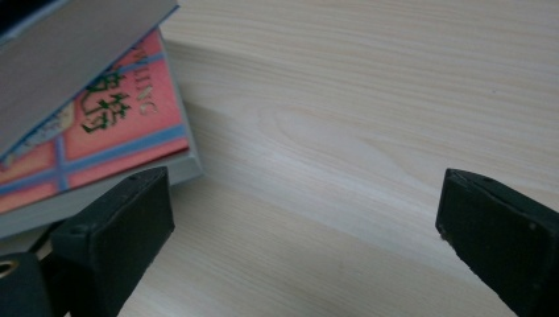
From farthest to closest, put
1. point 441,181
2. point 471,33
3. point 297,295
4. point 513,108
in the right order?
point 471,33
point 513,108
point 441,181
point 297,295

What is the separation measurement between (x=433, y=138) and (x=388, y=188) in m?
0.053

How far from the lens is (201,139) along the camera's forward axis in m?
0.217

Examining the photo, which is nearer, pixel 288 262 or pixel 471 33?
pixel 288 262

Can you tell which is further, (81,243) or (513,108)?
(513,108)

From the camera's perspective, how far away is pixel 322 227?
17.1 centimetres

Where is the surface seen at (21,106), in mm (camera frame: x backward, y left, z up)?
(-135, 122, 25)

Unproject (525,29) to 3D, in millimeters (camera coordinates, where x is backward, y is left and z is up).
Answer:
(-246, -213, 111)

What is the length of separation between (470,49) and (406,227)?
17.5 cm

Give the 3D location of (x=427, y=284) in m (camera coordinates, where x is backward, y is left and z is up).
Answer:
(-0.149, -0.078, -0.066)

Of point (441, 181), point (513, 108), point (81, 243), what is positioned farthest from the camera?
point (513, 108)

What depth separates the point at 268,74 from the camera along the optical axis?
0.815ft

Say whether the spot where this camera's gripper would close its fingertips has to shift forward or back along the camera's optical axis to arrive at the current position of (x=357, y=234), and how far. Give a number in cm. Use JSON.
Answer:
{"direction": "forward", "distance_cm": 5.4}

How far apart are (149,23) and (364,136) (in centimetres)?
16.2

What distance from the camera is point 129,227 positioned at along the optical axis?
0.067m

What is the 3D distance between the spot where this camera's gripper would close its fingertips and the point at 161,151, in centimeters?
6.5

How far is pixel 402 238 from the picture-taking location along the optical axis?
163 mm

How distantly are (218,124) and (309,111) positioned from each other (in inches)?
2.81

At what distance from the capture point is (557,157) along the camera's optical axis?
18.0 cm

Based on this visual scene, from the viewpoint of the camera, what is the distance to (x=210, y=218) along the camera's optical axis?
0.594ft

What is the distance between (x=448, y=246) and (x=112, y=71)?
0.215m

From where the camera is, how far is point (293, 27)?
0.924 ft

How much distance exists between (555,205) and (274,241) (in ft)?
0.536

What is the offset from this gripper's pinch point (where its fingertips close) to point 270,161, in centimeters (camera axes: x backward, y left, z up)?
(-8.8, 1.5, 0.4)

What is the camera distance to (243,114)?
0.742 ft

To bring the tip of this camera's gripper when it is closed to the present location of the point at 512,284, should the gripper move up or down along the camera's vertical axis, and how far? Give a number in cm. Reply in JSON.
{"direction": "down", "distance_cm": 2.2}

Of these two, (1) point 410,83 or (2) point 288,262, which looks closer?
(2) point 288,262
